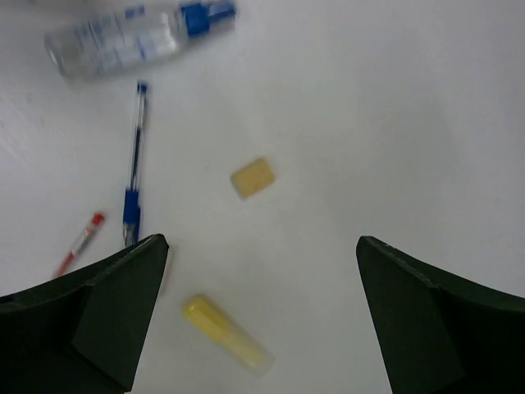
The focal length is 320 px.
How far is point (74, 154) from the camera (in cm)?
25.0
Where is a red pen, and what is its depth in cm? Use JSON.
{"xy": [79, 243], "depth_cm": 26.8}
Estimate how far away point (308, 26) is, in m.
0.26
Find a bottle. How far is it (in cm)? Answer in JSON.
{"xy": [132, 37], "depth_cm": 21.4}
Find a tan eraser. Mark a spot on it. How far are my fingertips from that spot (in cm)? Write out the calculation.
Where the fingertips would meet: at (259, 241), depth: about 14.9 cm
Tan eraser: at (253, 177), depth: about 27.6 cm
Ahead = object depth - fingertip depth = 27.6 - 14.9 = 12.7 cm
Right of the fingertips: about -0.6 cm
Down from the fingertips: about -3.6 cm
Straight-line distance = sqrt(ahead^2 + right^2 + down^2) = sqrt(12.7^2 + (-0.6)^2 + (-3.6)^2) = 13.2 cm
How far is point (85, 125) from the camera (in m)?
0.25
